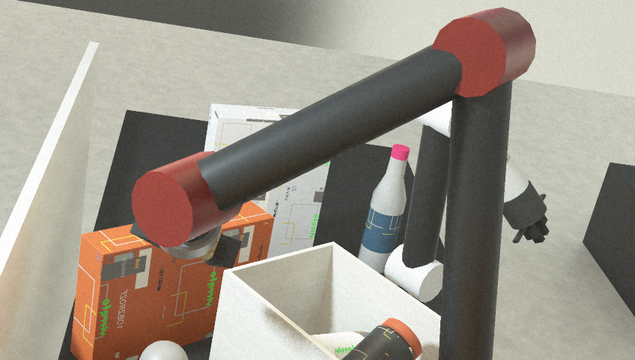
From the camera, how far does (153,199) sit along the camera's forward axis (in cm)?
81.4

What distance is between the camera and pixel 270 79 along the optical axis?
5.156 metres

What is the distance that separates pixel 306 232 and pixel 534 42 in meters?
0.798

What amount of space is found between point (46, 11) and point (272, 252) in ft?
14.309

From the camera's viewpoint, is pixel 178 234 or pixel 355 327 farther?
pixel 355 327

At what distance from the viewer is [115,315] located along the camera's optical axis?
125.7cm

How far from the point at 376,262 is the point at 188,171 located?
2.941ft

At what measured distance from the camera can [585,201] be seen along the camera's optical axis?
440.9cm

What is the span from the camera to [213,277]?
1.351 metres

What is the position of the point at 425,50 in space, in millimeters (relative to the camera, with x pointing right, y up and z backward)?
(95, 113, -824)

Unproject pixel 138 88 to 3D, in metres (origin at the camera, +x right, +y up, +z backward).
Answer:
(-0.883, 0.454, -4.664)

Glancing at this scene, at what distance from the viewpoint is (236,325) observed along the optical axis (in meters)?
1.247

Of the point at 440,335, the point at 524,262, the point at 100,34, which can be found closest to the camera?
the point at 440,335

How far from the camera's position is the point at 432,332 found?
1252mm

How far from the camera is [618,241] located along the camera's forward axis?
366.3cm

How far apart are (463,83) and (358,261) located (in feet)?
1.863

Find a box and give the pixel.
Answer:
(152, 289)

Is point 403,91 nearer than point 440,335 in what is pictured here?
Yes
